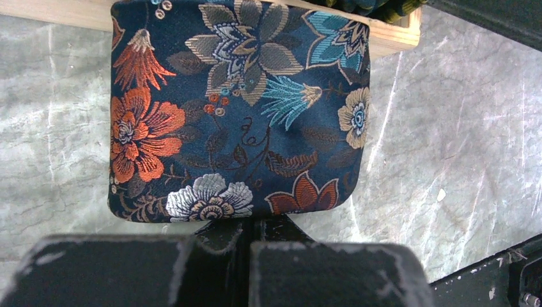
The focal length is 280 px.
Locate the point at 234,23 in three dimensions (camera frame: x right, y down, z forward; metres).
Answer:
(-0.011, -0.040, 0.084)

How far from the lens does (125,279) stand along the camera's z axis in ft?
0.101

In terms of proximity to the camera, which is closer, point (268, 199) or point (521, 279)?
point (268, 199)

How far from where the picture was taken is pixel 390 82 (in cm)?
18.6

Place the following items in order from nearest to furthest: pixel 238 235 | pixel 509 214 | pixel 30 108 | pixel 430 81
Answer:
pixel 238 235, pixel 30 108, pixel 430 81, pixel 509 214

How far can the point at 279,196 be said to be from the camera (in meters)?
0.096

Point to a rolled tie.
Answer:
(237, 109)

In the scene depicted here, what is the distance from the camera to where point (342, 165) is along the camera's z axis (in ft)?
0.330

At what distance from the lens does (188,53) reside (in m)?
0.083

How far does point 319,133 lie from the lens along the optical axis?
0.313 feet

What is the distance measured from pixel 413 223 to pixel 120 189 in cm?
20.2

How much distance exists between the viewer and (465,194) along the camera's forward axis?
23.2cm

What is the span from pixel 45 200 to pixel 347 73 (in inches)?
5.23

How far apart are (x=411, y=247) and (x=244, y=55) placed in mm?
198

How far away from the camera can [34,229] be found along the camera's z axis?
0.115 m

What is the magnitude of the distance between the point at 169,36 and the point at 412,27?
0.100m

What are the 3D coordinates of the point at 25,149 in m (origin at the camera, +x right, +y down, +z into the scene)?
(-0.100, -0.002, 0.112)

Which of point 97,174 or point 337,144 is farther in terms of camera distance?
point 97,174
